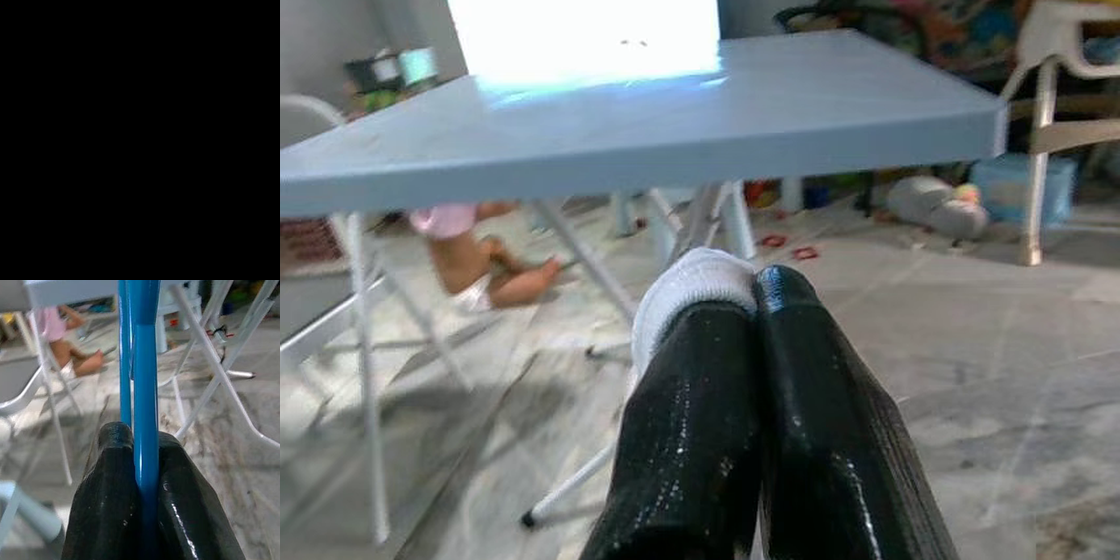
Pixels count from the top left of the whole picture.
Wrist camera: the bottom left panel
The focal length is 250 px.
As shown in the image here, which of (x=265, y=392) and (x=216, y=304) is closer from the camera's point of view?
(x=216, y=304)

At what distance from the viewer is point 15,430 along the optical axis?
4.179ft

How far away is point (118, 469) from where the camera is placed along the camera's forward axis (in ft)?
0.208

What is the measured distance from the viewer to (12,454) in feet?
3.763

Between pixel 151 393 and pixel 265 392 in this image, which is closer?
pixel 151 393

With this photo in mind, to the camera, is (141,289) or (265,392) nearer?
(141,289)

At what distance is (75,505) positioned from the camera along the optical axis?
60 millimetres

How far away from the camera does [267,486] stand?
874mm

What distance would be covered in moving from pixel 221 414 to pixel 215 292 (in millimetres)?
520

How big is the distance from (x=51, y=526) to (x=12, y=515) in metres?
0.201

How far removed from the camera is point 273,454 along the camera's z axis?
0.957 metres

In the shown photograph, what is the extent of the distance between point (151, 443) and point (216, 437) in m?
1.036

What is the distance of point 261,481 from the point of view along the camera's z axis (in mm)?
892

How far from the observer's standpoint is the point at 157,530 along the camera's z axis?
61 mm

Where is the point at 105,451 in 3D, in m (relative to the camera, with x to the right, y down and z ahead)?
(-0.010, 0.009, 0.070)

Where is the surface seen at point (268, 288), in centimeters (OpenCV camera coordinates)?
(31.8, -32.7, 64.2)
